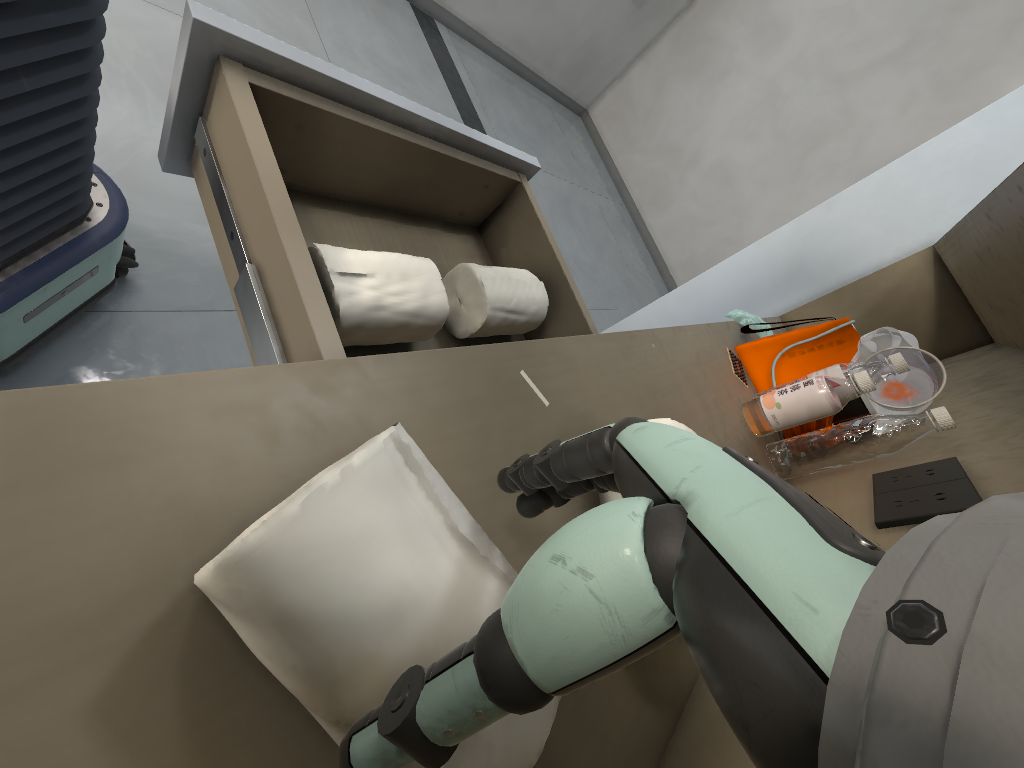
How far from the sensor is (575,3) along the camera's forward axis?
8.986 ft

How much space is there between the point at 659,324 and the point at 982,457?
4.124 ft

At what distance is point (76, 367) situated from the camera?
782mm

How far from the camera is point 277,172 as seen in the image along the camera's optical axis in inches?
11.93

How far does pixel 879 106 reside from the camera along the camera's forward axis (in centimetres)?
253.4

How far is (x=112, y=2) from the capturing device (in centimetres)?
112.5

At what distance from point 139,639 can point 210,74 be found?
1.253 ft

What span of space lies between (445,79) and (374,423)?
103.83 inches

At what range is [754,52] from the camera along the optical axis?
2887 mm

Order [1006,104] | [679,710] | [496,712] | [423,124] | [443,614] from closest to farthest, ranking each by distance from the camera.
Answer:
[496,712] → [443,614] → [679,710] → [423,124] → [1006,104]

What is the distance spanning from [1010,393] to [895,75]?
2.94 m

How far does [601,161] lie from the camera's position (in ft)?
11.95

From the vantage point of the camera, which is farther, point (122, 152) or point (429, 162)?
point (122, 152)

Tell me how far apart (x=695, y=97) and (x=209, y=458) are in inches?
156.94

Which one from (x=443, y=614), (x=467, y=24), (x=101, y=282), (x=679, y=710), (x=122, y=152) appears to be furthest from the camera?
(x=467, y=24)

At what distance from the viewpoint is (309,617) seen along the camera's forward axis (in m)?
0.12

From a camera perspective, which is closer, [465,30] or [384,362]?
[384,362]

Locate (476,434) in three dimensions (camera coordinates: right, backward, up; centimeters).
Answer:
(-2.4, -27.9, -3.4)

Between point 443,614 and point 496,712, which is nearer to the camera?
point 496,712

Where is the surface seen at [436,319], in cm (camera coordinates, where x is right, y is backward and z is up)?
(-7.3, -40.8, 6.3)

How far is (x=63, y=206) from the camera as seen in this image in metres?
0.61

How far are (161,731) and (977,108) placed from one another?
3.78 m

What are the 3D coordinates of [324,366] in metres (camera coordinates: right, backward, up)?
(-0.100, -0.224, 0.009)
